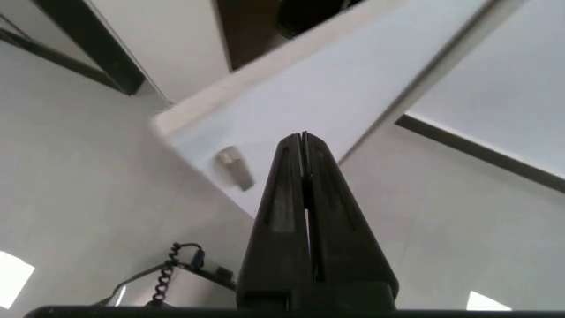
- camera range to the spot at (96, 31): 75.7cm.
